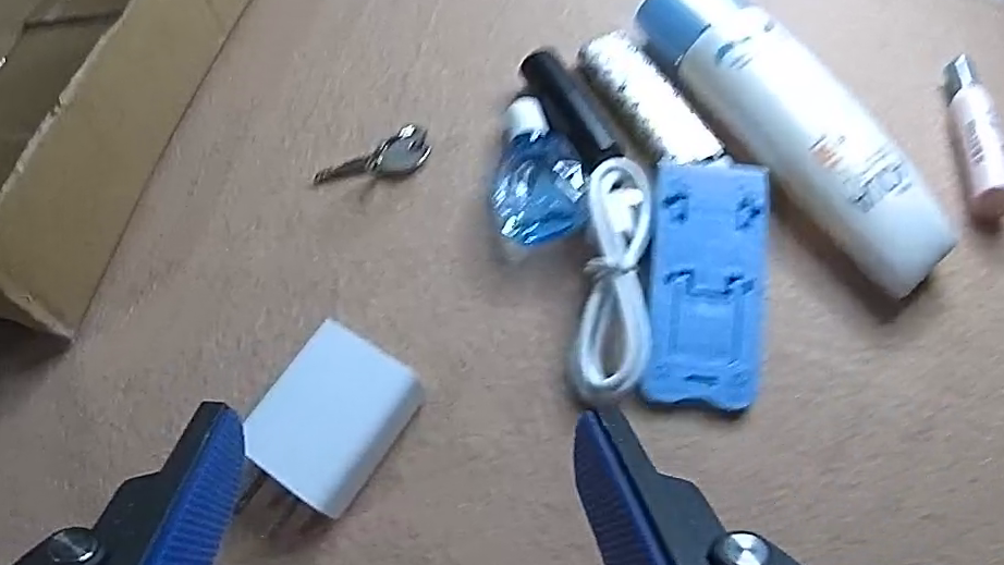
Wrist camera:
the blue bottle at column 529, row 193 breadth (millimetres) = 32
the pink tube at column 976, row 149 distance from the blue bottle at column 529, row 193 (millimetres) = 181
real distance the white charger at column 333, row 428 to the blue phone stand at column 709, row 280 (millimetres) = 119
straight-line distance the key at column 382, row 160 to the white bottle at column 796, row 127 (millimetres) = 148
